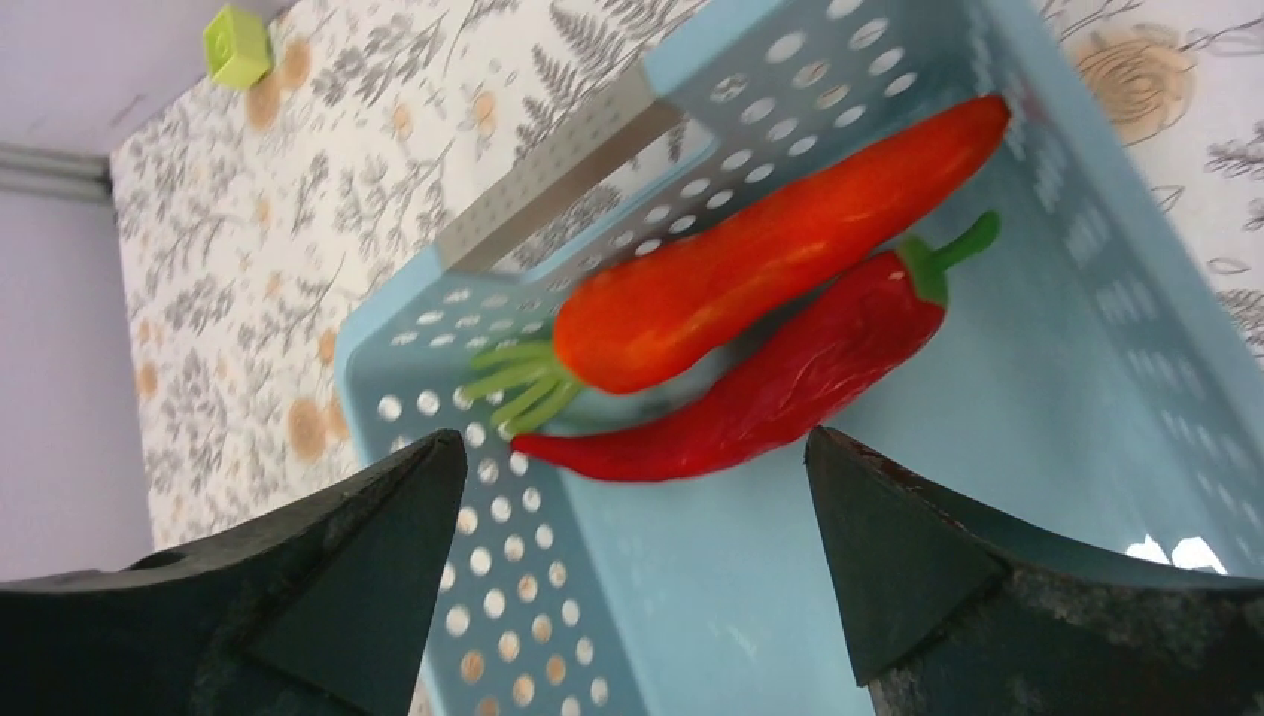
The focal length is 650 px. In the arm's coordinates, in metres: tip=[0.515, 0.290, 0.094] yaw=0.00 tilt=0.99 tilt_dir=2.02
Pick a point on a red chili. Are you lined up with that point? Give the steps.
Red chili: at (760, 388)
Spot straight below the gripper: (738, 422)
Gap right in the picture ≈ 0.008 m
Gap up in the picture ≈ 0.011 m
Picture right, in the arm's axes = (cos(yaw), sin(yaw)) = (cos(0.00), sin(0.00)) = (1.000, 0.000)
Picture up, in the arm's axes = (-sin(yaw), cos(yaw)) = (0.000, 1.000)
Move = gap right * picture right + gap up * picture up = 0.008 * (1.000, 0.000) + 0.011 * (0.000, 1.000) = (0.008, 0.011) m
Goal = tip + move = (0.515, 0.290) + (0.008, 0.011) = (0.523, 0.301) m
Distance to move = sqrt(0.008^2 + 0.011^2) = 0.014 m
Lined up (within 0.02 m)? 0.014 < 0.02, so yes
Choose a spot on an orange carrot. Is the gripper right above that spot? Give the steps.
Orange carrot: at (775, 245)
Spot straight below the gripper: (738, 422)
Gap right in the picture ≈ 0.017 m
Gap up in the picture ≈ 0.050 m
Picture right, in the arm's axes = (cos(yaw), sin(yaw)) = (cos(0.00), sin(0.00)) = (1.000, 0.000)
Picture up, in the arm's axes = (-sin(yaw), cos(yaw)) = (0.000, 1.000)
Move = gap right * picture right + gap up * picture up = 0.017 * (1.000, 0.000) + 0.050 * (0.000, 1.000) = (0.017, 0.050) m
Goal = tip + move = (0.515, 0.290) + (0.017, 0.050) = (0.532, 0.340) m
Distance to move = sqrt(0.017^2 + 0.050^2) = 0.053 m
Lined up (within 0.02 m)? 0.053 >= 0.02, so no
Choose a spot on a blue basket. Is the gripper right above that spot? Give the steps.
Blue basket: at (1073, 433)
Spot straight below the gripper: (738, 422)
Gap right in the picture ≈ 0.085 m
Gap up in the picture ≈ -0.002 m
Picture right, in the arm's axes = (cos(yaw), sin(yaw)) = (cos(0.00), sin(0.00)) = (1.000, 0.000)
Picture up, in the arm's axes = (-sin(yaw), cos(yaw)) = (0.000, 1.000)
Move = gap right * picture right + gap up * picture up = 0.085 * (1.000, 0.000) + (-0.002) * (0.000, 1.000) = (0.085, -0.002) m
Goal = tip + move = (0.515, 0.290) + (0.085, -0.002) = (0.600, 0.288) m
Distance to move = sqrt(0.085^2 + (-0.002)^2) = 0.085 m
Lined up (within 0.02 m)? 0.085 >= 0.02, so no
